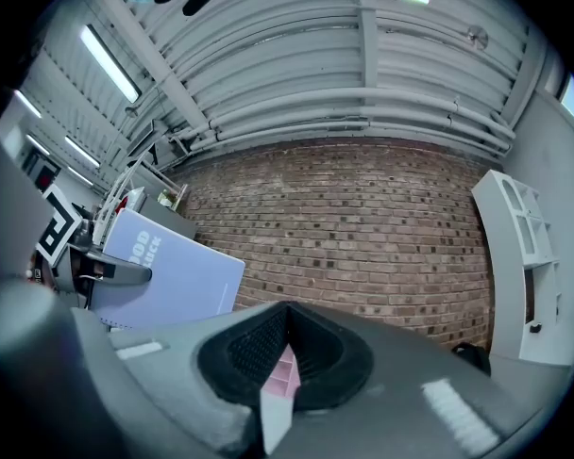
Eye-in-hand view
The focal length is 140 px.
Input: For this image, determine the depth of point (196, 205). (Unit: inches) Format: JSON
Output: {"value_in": 52.3}
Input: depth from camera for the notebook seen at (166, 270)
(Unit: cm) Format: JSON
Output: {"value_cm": 18.8}
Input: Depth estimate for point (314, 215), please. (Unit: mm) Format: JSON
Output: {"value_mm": 936}
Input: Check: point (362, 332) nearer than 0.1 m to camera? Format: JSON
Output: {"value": true}
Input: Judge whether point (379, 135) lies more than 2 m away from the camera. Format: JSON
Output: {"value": false}
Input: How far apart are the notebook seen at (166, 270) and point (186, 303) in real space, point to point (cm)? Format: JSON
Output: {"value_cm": 6.6}
